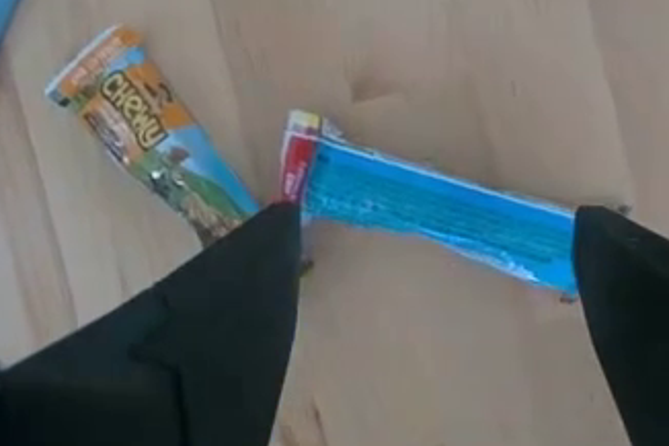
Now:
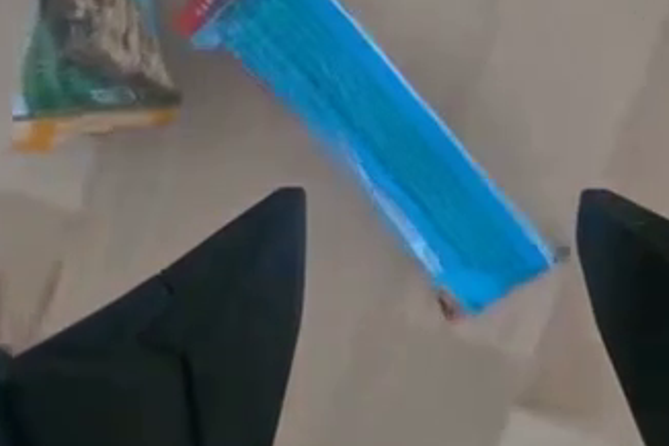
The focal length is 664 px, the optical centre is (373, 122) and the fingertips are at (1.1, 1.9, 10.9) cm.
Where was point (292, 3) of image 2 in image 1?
[335, 170]
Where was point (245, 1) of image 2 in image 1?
[311, 184]
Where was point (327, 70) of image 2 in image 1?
[376, 197]
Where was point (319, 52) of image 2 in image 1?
[366, 189]
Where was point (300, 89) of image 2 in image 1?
[370, 216]
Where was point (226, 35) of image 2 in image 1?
[312, 210]
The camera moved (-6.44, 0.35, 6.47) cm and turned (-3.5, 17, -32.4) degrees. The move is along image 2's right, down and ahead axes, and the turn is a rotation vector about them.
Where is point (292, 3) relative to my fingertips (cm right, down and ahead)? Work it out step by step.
In image 1: (335, 170)
Lens distortion: small
With the camera's turn undone = (335, 170) rotated by (3.5, -17, 32.4) degrees = (129, 46)
Parallax in x = 129 − 292 = -163 px
Pixels from centre = 129 − 373 = -244 px
Depth = (focal length × move right − pixels from centre × move ahead) ÷ parallax = (664 × (-6.44) − (-244) × 6.47) ÷ (-163) = (-4276.16 − (-1578.68)) ÷ (-163) = -2697.48 ÷ (-163) = 16.5 cm
Right of the camera = (x − centre x) × depth ÷ focal length = (292 − 373) × 16.5 ÷ 664 = -2.0 cm
Down from the camera = (y − centre y) × depth ÷ focal length = (3 − 122) × 16.5 ÷ 664 = -3.0 cm
Offset = (right, down, depth) − fingertips = (-2.0, -3.0, 16.5) − (1.1, 1.9, 10.9) = (-3.1, -4.9, 5.6) cm
Between the fingers? no
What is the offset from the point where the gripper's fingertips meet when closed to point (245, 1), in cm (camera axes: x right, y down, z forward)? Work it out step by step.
In image 1: (311, 184)
Lens distortion: small
With the camera's turn undone = (311, 184) rotated by (3.5, -17, 32.4) degrees = (97, 45)
Parallax in x = 97 − 245 = -148 px
Pixels from centre = 97 − 373 = -276 px
Depth = (focal length × move right − pixels from centre × move ahead) ÷ parallax = (664 × (-6.44) − (-276) × 6.47) ÷ (-148) = (-4276.16 − (-1785.72)) ÷ (-148) = -2490.44 ÷ (-148) = 16.8 cm
Right of the camera = (x − centre x) × depth ÷ focal length = (245 − 373) × 16.8 ÷ 664 = -3.2 cm
Down from the camera = (y − centre y) × depth ÷ focal length = (1 − 122) × 16.8 ÷ 664 = -3.1 cm
Offset = (right, down, depth) − fingertips = (-3.2, -3.1, 16.8) − (1.1, 1.9, 10.9) = (-4.3, -5.0, 5.9) cm
Between the fingers? no
